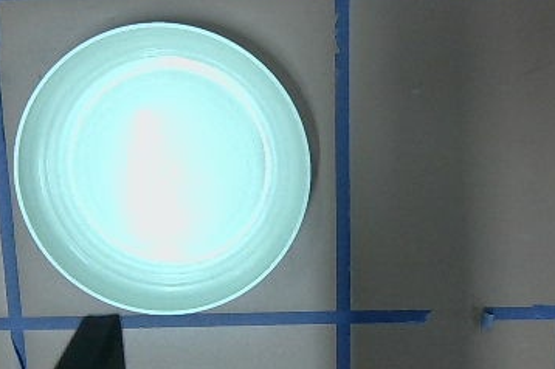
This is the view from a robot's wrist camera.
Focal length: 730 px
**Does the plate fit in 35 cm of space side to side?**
yes

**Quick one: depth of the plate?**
about 49.7 cm

